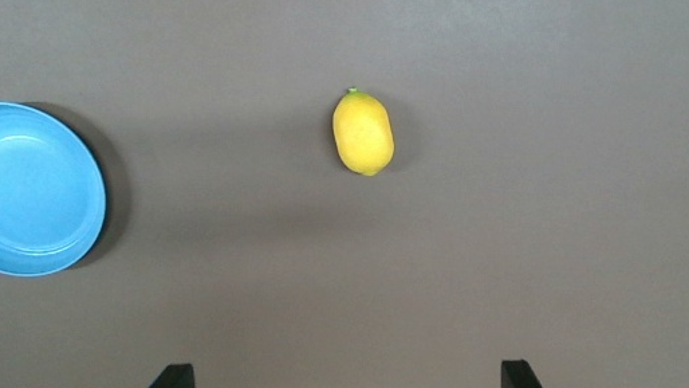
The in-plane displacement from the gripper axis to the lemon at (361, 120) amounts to 0.8 centimeters to the left and 7.7 centimeters up.
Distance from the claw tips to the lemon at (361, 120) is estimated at 37.9 centimeters.
